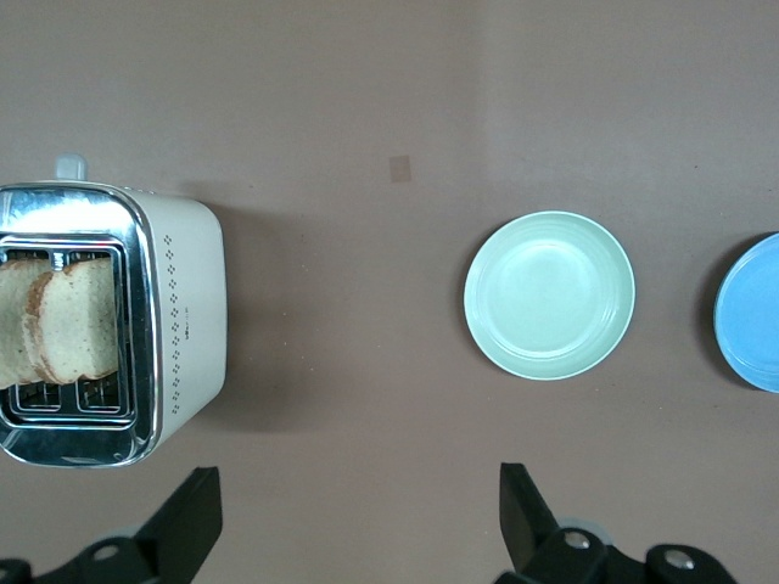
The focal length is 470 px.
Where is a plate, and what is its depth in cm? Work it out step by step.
Position in the image: (550, 285)
Edges: (464, 295), (634, 295)
Size in pixels = 634 − 464 = 170 px
Physical size ≈ 20.1 cm
Depth = focal length × physical size ÷ size in pixels = 470 × 20.1 ÷ 170 = 55.6 cm
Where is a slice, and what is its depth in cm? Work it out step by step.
Position in the image: (71, 307)
Edges: (65, 268), (74, 381)
Size in pixels = √((74 − 65)² + (381 − 268)²) = 113 px
Physical size ≈ 9.3 cm
Depth = focal length × physical size ÷ size in pixels = 470 × 9.3 ÷ 113 = 38.7 cm
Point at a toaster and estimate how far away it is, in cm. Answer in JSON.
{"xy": [161, 242], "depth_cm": 40.9}
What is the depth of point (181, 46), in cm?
53.5
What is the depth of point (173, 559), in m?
0.118
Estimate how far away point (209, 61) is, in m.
0.537
